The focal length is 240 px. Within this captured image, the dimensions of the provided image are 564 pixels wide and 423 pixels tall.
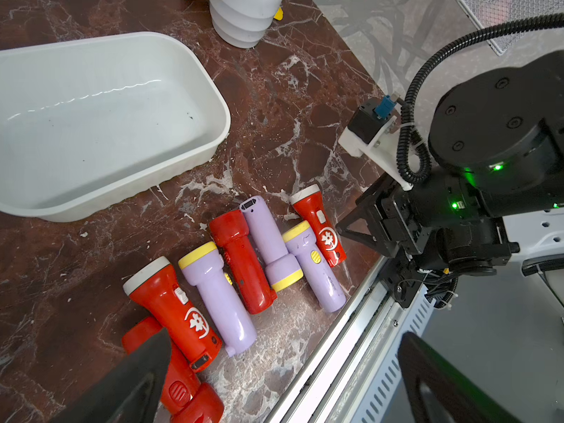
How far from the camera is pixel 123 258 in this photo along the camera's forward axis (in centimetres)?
27.4

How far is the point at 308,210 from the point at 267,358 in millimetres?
192

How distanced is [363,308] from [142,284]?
31.0cm

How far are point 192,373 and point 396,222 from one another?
0.252 m

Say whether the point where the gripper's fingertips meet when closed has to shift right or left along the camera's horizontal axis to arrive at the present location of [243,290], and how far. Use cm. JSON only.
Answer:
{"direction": "left", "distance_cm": 4.7}

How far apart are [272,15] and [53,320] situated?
0.482 meters

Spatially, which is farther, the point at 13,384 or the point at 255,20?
the point at 255,20

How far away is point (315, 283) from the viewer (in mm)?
324

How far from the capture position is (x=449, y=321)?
0.432m

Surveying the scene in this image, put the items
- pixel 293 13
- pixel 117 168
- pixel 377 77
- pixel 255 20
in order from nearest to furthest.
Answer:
pixel 117 168, pixel 255 20, pixel 293 13, pixel 377 77

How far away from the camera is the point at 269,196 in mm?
371

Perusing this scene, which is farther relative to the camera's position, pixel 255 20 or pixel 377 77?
pixel 377 77

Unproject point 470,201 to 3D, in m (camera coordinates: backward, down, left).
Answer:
(-0.205, -0.008, -0.164)

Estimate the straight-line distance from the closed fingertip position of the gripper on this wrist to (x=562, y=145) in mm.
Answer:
180

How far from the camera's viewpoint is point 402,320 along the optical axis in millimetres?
392

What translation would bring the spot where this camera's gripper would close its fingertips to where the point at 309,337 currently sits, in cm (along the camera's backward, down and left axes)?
(-23.4, 11.4, -3.8)

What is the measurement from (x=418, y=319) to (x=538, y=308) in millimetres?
392

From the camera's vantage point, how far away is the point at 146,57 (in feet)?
1.034

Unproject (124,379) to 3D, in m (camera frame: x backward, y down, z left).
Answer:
(-0.070, 0.047, 0.047)

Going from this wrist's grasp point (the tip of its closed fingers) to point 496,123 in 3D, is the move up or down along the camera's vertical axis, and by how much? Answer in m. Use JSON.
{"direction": "up", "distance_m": 0.098}

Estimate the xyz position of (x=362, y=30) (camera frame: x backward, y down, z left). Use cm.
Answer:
(-59.8, -43.0, -20.5)

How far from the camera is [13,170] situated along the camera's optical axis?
256 millimetres

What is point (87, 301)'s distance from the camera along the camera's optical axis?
251 millimetres

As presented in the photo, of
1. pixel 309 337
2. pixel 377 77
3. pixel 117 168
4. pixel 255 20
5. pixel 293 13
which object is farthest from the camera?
pixel 377 77

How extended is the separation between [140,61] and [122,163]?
0.431 ft

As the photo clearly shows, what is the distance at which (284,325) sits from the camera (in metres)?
0.322

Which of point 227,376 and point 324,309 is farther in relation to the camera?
point 324,309
